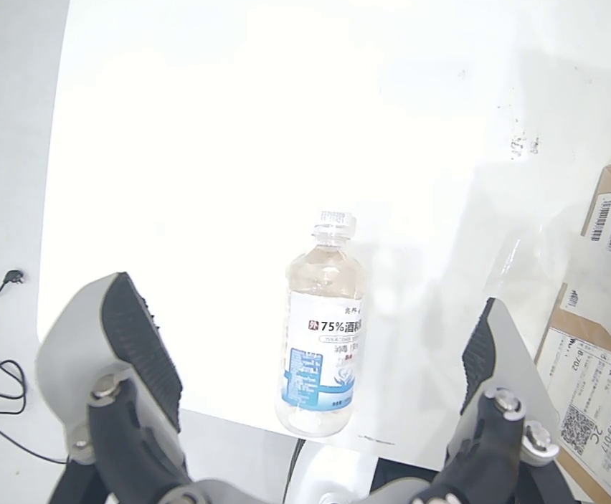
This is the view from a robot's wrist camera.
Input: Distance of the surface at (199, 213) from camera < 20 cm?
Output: No.
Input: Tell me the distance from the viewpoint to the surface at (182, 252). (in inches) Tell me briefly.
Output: From the viewpoint of this photo, the surface at (182, 252) is 12.7 in away.
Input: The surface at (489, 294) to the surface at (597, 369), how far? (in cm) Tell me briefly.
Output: The surface at (489, 294) and the surface at (597, 369) sit about 9.7 cm from each other.
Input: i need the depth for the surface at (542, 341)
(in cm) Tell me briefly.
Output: Seen from the camera, the surface at (542, 341) lies at a depth of 29.9 cm.
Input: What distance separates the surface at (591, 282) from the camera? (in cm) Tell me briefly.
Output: Along the camera's viewing axis, the surface at (591, 282) is 27.0 cm out.
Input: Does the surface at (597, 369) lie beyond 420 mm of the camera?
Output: No.
